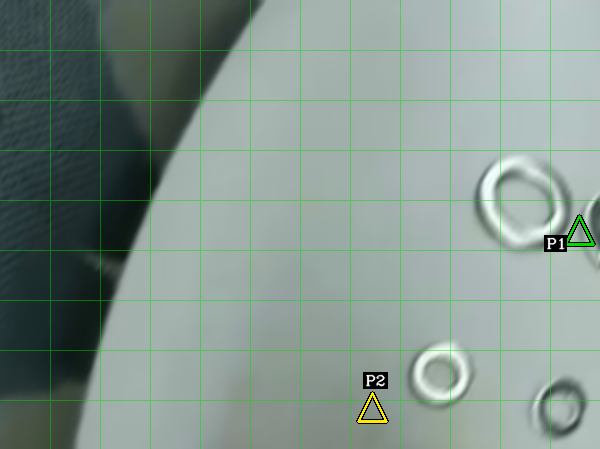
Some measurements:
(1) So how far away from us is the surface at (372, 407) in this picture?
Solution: 12.7 cm.
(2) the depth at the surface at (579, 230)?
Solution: 13.7 cm.
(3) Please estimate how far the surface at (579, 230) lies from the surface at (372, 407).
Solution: 9.5 cm.
